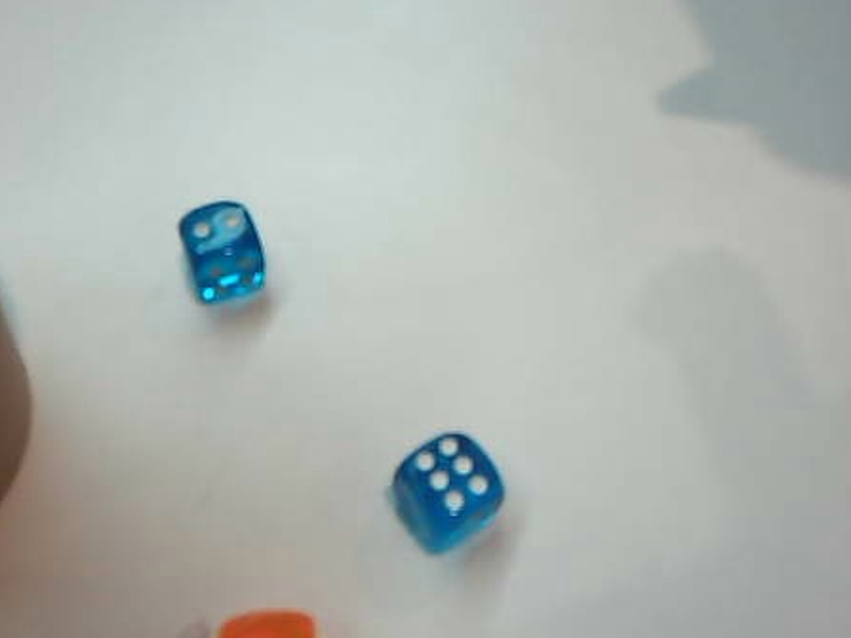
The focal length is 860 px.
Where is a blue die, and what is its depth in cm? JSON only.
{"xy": [448, 494], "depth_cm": 11.3}
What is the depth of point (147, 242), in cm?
14.8
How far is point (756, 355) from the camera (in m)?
0.14
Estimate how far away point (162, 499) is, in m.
0.12
